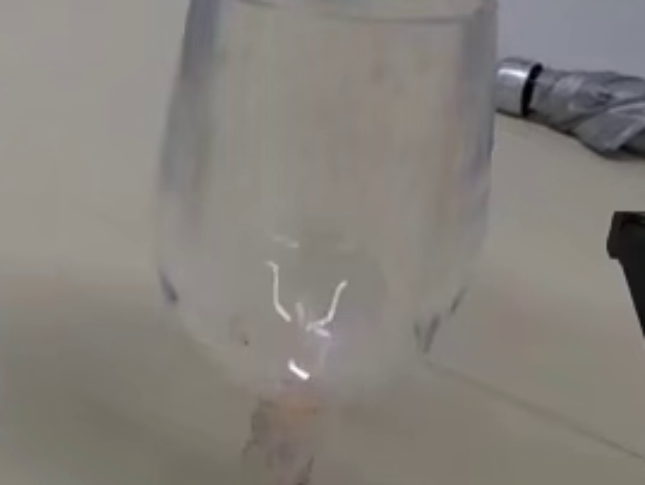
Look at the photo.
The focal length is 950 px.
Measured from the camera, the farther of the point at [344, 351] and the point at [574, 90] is the point at [574, 90].
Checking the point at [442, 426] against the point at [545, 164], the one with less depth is the point at [442, 426].
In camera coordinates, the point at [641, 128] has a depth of 58.5 centimetres.
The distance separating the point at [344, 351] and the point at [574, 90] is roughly 45.2 centimetres.
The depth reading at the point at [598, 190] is 55.1 centimetres.
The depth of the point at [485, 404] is 36.5 centimetres.
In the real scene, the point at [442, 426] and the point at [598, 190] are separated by 24.8 centimetres, point to point.
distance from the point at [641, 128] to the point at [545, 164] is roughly 6.1 centimetres
